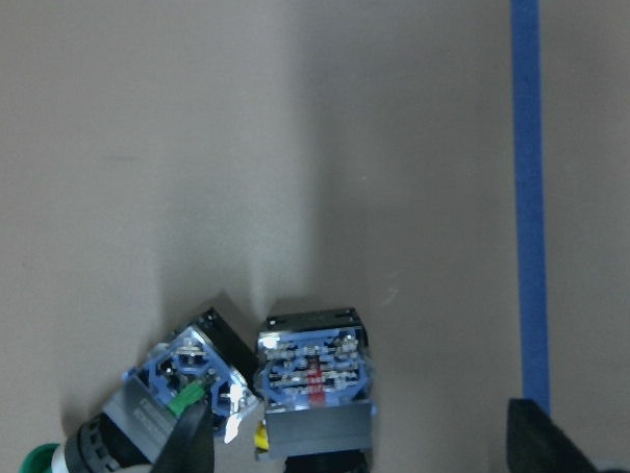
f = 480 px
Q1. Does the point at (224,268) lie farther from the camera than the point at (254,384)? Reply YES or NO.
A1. YES

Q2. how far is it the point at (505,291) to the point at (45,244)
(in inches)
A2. Around 6.6 inches

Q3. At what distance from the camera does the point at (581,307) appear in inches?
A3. Around 6.9 inches

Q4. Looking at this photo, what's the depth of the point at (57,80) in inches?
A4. Around 6.8 inches

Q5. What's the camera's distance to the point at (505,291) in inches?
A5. Around 6.9 inches

